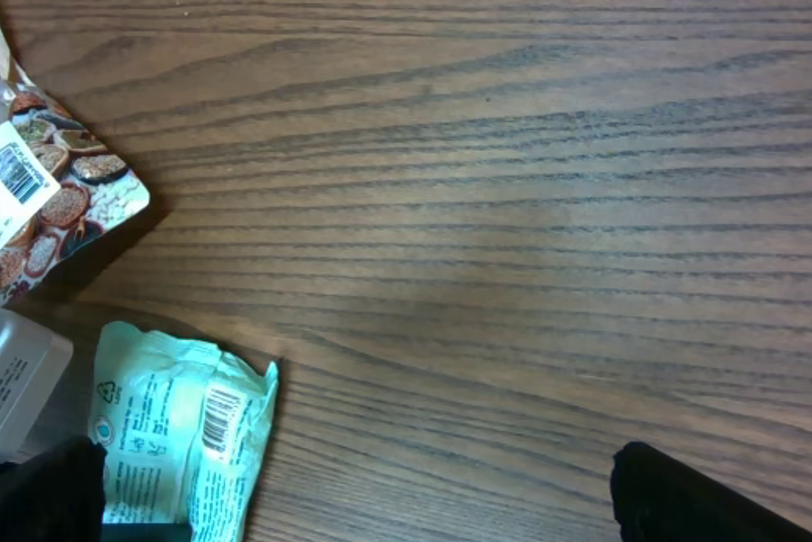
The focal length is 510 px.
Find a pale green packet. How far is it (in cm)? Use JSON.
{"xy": [182, 408], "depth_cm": 20.7}
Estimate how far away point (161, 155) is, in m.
0.227
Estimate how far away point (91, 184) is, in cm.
20.4
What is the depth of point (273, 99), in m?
0.212
